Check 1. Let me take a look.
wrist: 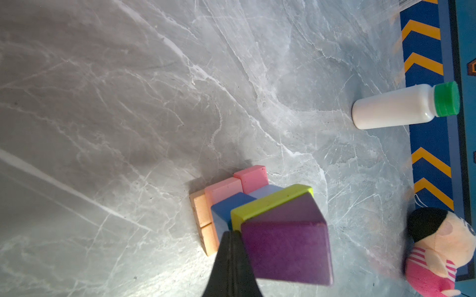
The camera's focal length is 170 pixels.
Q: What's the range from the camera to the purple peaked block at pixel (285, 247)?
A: Around 8.4 cm.
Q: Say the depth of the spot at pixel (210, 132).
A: Its depth is about 16.2 cm.
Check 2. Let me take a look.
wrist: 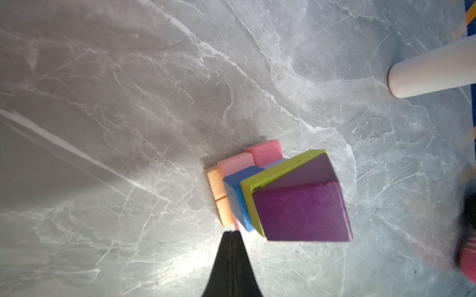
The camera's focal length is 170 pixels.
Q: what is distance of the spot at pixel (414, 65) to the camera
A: About 22.3 cm.
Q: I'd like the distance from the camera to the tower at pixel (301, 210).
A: That's 8.0 cm.
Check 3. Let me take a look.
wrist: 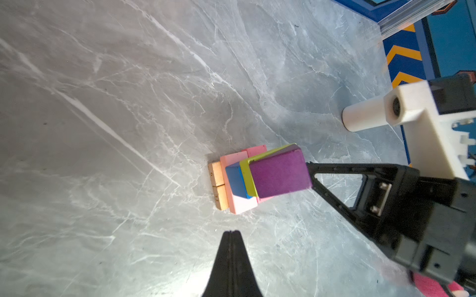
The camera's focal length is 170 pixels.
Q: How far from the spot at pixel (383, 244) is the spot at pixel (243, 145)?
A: Approximately 15.9 cm.
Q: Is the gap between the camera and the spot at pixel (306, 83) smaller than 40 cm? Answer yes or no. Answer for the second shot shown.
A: yes
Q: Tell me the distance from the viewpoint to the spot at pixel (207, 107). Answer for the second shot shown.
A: Looks like 15.9 cm.
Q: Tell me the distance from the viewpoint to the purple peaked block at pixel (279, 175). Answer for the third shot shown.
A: 13.0 cm or so.
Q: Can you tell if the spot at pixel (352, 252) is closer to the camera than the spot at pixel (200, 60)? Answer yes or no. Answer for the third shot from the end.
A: no
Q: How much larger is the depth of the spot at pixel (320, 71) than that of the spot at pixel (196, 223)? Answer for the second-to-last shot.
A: Around 4.9 cm, I think.
